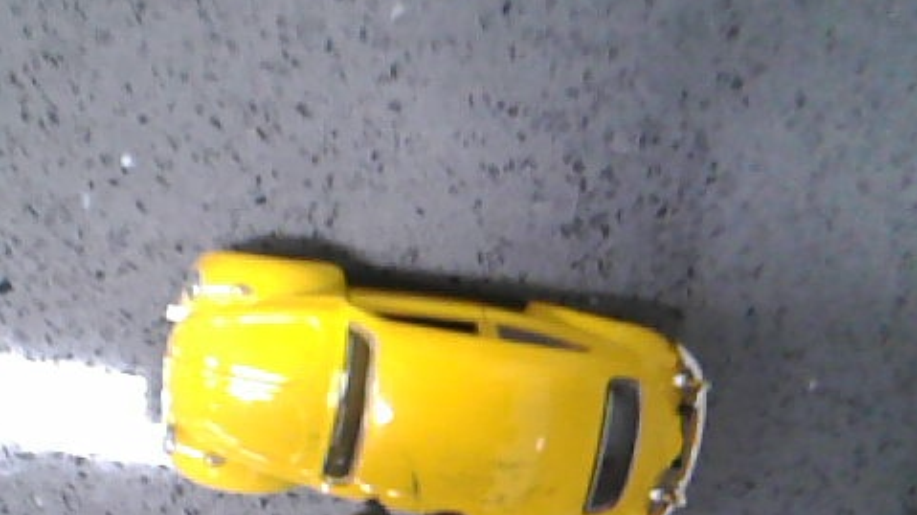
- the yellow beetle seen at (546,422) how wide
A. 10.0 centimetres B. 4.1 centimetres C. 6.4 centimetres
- B
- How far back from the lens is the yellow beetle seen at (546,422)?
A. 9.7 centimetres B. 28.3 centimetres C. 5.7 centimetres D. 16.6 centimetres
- D
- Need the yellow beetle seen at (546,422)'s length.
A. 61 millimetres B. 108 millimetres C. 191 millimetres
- B
